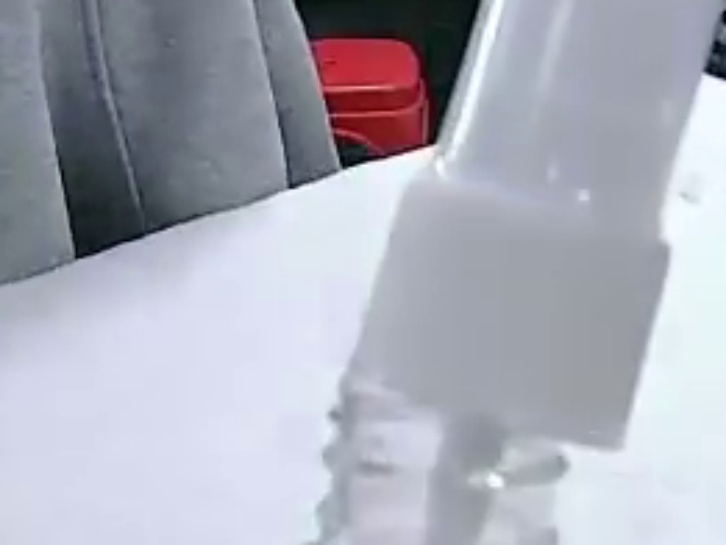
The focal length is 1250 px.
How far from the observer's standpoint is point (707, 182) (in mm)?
636

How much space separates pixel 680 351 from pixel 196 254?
0.224m

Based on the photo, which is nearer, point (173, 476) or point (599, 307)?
point (599, 307)

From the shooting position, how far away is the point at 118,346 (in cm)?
50.5

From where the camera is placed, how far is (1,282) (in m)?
0.556

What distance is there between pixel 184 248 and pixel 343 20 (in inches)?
79.71

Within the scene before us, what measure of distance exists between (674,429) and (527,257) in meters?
0.360

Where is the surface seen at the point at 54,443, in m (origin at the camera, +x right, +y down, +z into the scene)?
(-0.110, 0.061, 0.443)

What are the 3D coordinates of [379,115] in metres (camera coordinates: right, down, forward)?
(0.026, -0.242, 1.990)

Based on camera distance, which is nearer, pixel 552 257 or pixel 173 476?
pixel 552 257

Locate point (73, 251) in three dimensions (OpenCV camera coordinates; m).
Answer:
(-0.132, -0.009, 0.578)

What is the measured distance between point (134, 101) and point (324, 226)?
10.3cm

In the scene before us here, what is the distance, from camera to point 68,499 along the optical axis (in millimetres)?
412

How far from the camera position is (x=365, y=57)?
2.108 meters

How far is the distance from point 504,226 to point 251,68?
52.6 cm

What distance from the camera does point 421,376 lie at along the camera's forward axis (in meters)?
0.095

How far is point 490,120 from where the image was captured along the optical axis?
96 mm

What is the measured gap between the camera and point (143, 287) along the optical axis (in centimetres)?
55.0

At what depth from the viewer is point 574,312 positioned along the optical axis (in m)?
0.094

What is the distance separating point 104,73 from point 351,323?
0.533 feet
